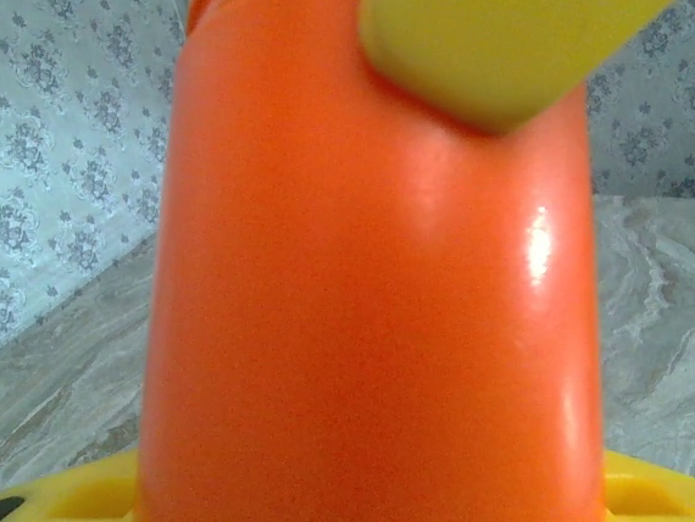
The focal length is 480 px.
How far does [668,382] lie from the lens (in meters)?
0.327

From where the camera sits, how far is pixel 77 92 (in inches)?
22.24

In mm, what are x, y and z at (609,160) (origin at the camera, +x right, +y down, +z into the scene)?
(336, -129, 605)

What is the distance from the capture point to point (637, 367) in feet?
1.121

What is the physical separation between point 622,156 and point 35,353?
0.706 metres

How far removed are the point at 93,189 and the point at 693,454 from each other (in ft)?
2.098

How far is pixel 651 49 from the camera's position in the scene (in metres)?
0.526

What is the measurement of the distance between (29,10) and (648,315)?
2.204 ft

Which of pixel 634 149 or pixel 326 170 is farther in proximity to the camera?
pixel 634 149

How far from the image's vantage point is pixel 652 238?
1.553 feet

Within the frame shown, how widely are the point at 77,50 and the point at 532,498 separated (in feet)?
2.196

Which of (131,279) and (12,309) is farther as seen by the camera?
(131,279)

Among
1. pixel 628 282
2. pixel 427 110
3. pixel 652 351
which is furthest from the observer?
pixel 628 282

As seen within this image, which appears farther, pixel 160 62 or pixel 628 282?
pixel 160 62

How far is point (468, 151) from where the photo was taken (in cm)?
4.4

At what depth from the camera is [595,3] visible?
34 millimetres

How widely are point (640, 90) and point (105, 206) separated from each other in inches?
26.07

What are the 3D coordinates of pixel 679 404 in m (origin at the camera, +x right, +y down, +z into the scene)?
(0.223, 0.096, 0.310)

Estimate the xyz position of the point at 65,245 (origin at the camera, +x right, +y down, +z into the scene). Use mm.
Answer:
(-328, -18, 560)

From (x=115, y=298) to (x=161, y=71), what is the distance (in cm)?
33.4

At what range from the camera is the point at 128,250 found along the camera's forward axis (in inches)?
25.17

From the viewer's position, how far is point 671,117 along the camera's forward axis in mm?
553

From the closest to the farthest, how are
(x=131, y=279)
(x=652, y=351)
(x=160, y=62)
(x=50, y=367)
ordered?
1. (x=652, y=351)
2. (x=50, y=367)
3. (x=131, y=279)
4. (x=160, y=62)
